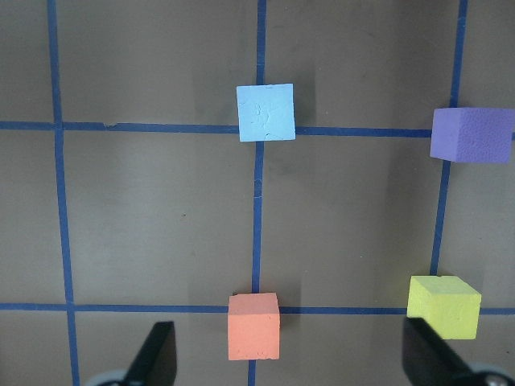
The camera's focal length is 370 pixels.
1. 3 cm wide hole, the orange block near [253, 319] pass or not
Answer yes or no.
No.
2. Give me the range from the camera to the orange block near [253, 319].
The camera is 0.441 m from the orange block near [253, 319].
